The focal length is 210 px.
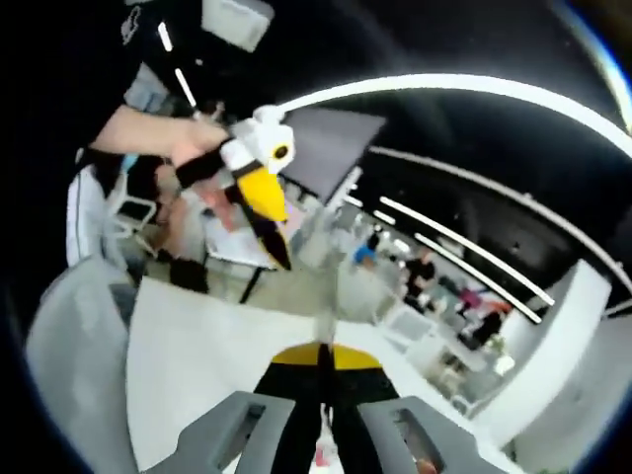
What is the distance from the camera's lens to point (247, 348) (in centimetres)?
49.0

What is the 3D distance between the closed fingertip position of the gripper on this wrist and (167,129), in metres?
0.294

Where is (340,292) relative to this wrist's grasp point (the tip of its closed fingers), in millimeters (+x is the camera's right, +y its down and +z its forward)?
(157, 615, 2941)

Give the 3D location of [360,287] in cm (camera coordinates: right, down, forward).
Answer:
(44.6, 56.0, 286.5)

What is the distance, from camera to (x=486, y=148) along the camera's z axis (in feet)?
5.947

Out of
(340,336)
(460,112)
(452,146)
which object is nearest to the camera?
(340,336)

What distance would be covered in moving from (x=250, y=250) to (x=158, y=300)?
15.92 inches

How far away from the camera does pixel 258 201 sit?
0.527 ft

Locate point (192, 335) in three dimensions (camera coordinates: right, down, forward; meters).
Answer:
(-0.333, 0.213, 0.398)

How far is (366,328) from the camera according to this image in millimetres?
1108

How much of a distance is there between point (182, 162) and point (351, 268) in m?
2.950

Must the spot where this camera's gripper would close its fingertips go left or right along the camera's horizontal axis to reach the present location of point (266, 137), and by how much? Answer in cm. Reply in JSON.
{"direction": "left", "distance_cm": 8.3}

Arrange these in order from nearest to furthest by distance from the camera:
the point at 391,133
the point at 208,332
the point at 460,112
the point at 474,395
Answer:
the point at 208,332, the point at 474,395, the point at 460,112, the point at 391,133

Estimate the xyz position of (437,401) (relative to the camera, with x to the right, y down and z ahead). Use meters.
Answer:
(0.519, 0.732, 0.696)

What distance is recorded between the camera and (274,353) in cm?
53.7

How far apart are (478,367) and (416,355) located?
33.06 inches

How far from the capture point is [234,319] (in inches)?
22.12

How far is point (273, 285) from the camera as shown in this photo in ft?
8.301

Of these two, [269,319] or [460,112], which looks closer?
[269,319]

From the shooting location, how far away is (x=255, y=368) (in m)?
0.440

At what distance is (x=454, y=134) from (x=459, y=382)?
2.896 meters

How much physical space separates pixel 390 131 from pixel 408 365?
3.186 metres

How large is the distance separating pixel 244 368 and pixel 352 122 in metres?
0.825

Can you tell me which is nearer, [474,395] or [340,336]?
[340,336]

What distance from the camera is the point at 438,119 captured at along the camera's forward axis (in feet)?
6.523

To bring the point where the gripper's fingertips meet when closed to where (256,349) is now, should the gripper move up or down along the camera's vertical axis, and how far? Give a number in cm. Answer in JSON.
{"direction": "down", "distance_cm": 22.6}

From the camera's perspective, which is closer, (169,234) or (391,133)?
(169,234)
